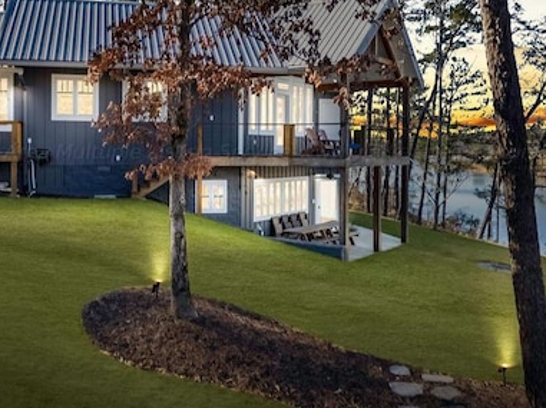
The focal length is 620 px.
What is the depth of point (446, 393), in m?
7.59
